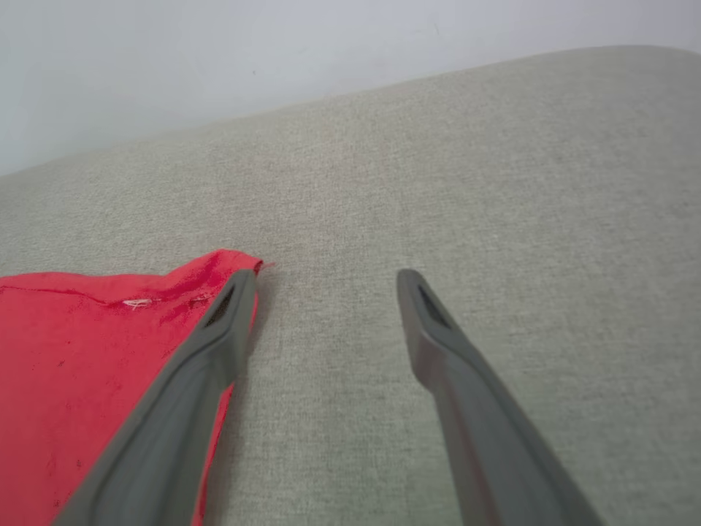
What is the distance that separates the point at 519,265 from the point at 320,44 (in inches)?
15.32

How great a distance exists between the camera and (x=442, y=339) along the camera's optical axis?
3.17 inches

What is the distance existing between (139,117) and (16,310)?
38.5 centimetres

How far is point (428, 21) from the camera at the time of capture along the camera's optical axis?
16.41 inches

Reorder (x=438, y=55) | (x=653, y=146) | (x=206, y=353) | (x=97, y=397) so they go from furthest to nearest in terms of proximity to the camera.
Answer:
(x=438, y=55), (x=653, y=146), (x=97, y=397), (x=206, y=353)

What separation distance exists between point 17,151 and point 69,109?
153 mm

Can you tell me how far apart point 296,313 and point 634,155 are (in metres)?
0.21

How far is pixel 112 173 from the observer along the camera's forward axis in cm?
30.5

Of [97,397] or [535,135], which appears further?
[535,135]

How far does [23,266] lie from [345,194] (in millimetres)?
244

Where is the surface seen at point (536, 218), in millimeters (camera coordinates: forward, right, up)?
(191, 96, 23)

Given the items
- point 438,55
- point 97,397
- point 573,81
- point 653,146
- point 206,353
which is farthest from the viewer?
point 438,55

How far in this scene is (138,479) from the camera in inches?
2.02

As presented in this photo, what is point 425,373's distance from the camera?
85mm

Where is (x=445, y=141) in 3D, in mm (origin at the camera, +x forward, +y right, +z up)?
(241, 62, 81)

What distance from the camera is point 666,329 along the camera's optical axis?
15.0 centimetres

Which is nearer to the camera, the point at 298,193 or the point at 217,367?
the point at 217,367

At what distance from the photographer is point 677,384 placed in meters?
0.14

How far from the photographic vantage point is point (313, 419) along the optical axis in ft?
0.48

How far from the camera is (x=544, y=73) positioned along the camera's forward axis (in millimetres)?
277

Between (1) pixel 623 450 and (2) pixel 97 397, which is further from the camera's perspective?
(2) pixel 97 397

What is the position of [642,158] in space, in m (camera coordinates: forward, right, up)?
(0.206, 0.163, 0.059)

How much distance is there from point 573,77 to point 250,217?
0.26 metres
